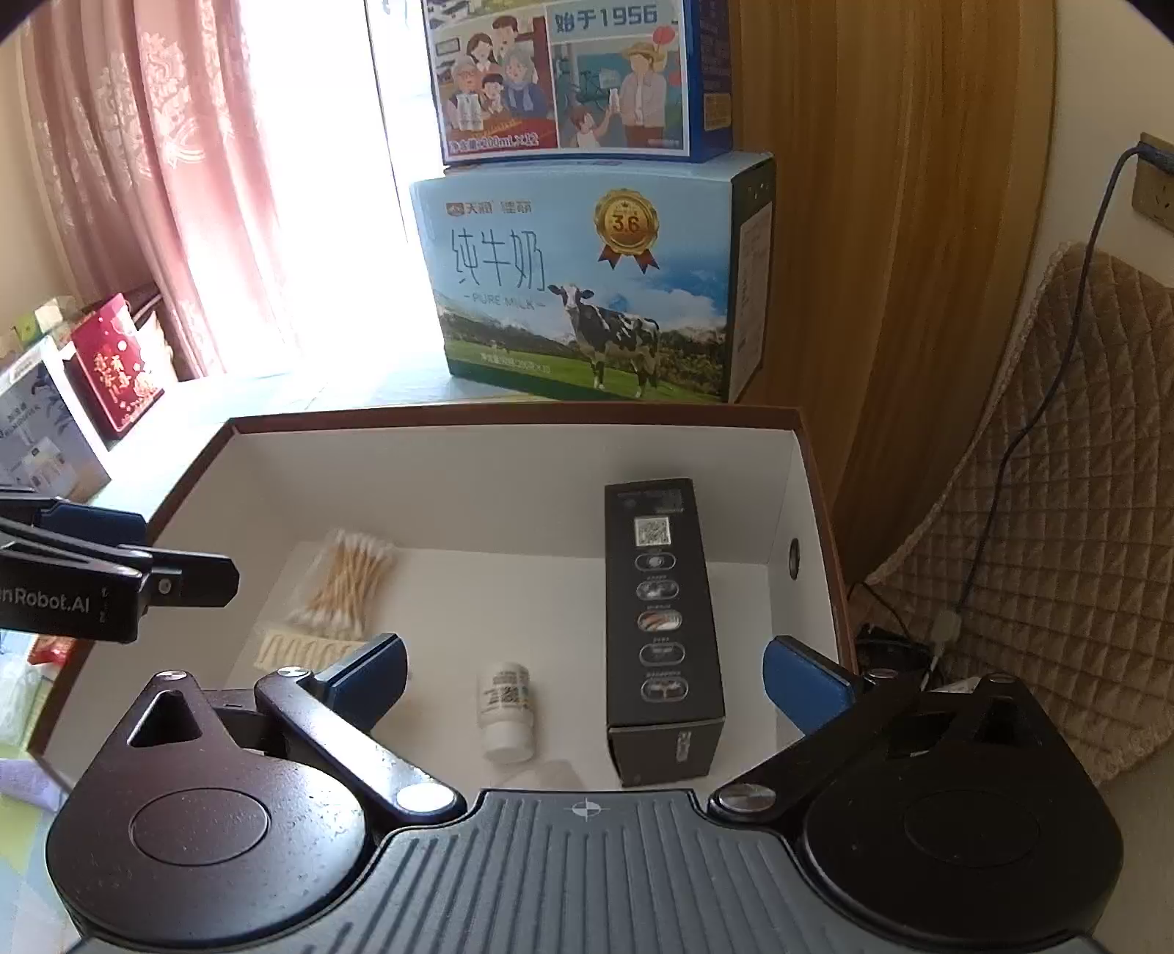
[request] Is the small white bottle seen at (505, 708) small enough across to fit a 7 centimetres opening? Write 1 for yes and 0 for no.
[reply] 1
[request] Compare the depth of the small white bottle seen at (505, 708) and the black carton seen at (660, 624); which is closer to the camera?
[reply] the black carton
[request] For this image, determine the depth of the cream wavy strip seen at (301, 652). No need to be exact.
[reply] 26 centimetres
